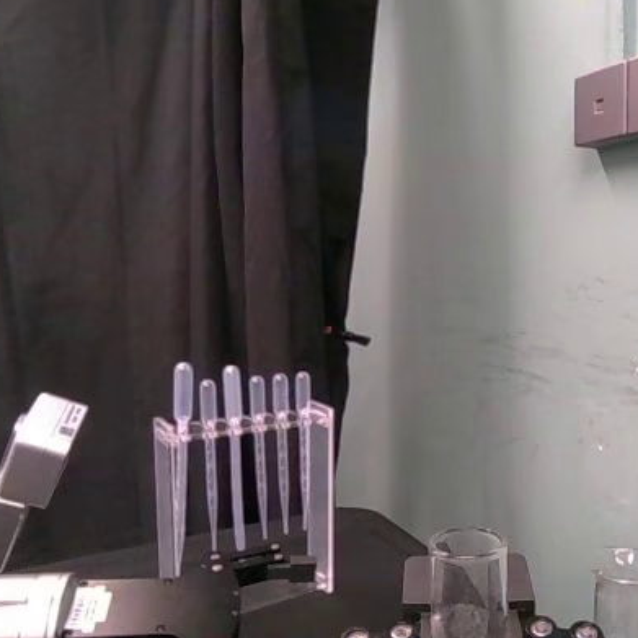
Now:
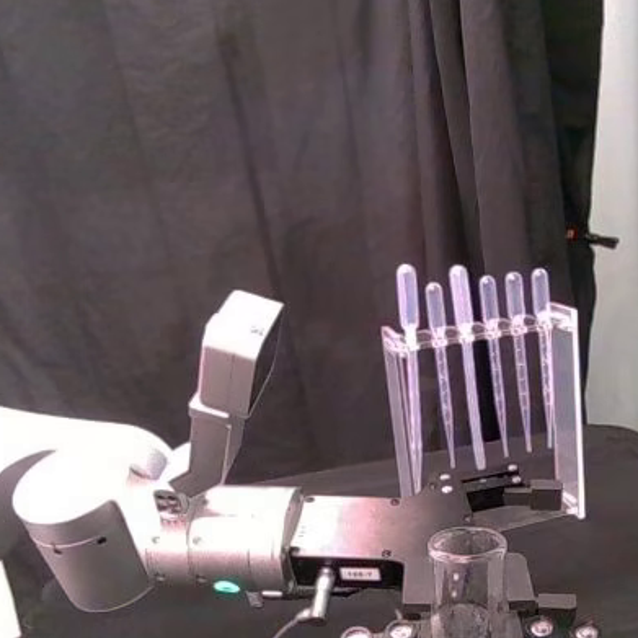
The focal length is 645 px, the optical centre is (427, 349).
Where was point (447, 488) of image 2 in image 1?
[218, 567]
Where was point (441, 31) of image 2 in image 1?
[222, 140]
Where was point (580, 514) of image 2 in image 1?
[328, 589]
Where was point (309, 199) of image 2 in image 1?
[65, 273]
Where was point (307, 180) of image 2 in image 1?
[65, 253]
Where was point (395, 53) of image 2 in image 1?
[174, 147]
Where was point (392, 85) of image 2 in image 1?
[168, 175]
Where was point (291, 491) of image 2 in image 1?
[65, 577]
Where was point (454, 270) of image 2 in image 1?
[227, 368]
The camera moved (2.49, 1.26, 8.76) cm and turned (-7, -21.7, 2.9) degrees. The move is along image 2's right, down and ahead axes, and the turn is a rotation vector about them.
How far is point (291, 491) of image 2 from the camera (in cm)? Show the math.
In image 1: (65, 577)
Lens distortion: small
With the camera's turn undone = (65, 577) rotated by (7, 21.7, -2.9) degrees = (355, 480)
Disparity in x = 355 - 291 = 64 px
Pixels from centre = 355 - 427 = -72 px
Depth = (focal length * move right - pixels from centre * move ahead) / disparity = (645 * 2.49 - (-72) * 8.76) / 64 = (1606.05 - (-630.72)) / 64 = 2236.77 / 64 = 34.9 cm
